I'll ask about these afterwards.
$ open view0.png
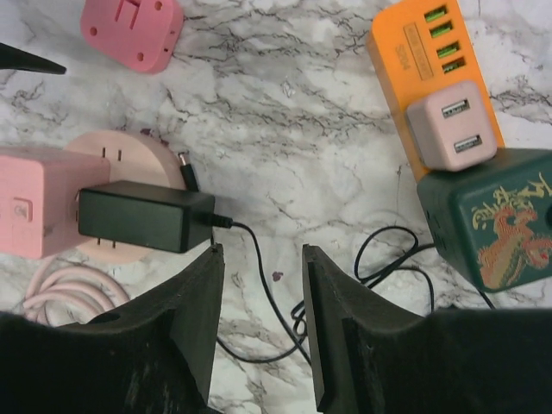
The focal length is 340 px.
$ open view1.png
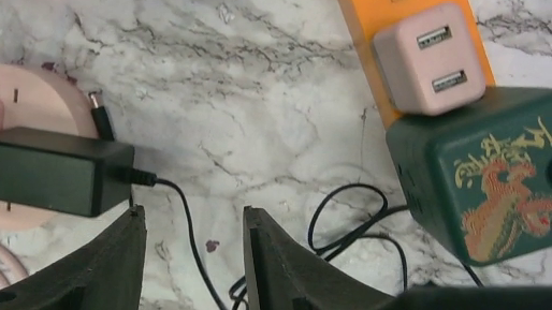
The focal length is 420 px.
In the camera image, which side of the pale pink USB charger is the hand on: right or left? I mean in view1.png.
left
